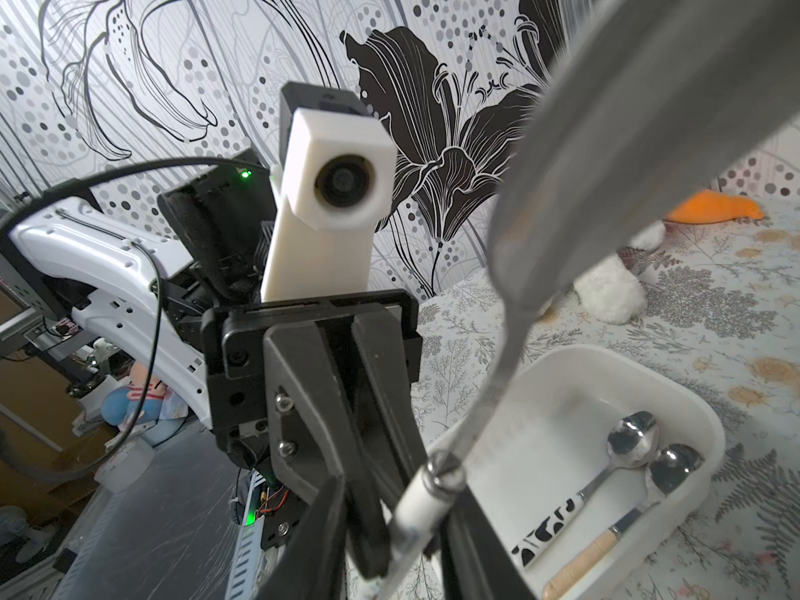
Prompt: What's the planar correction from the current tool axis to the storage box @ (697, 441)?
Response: right 24.5 centimetres; down 12.9 centimetres

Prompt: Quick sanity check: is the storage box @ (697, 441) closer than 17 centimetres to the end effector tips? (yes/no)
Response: no

